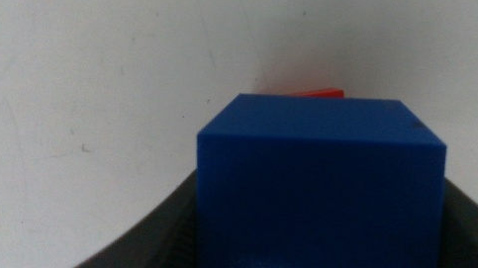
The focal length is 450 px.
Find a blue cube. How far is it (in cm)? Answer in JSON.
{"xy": [321, 177], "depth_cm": 11.0}
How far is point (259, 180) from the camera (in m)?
0.109
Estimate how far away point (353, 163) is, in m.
0.112
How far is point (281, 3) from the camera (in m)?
0.246
